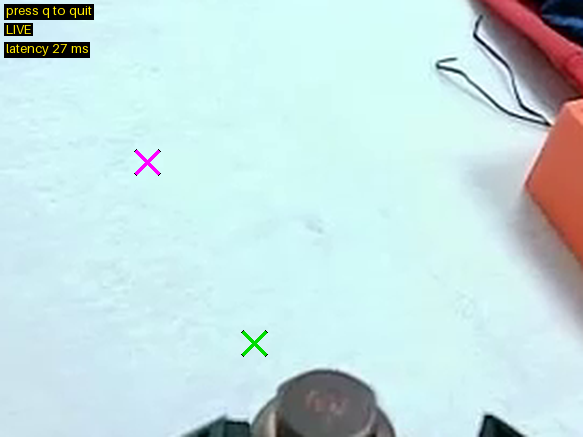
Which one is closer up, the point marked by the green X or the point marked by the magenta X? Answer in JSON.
{"estimate": "point marked by the green X"}

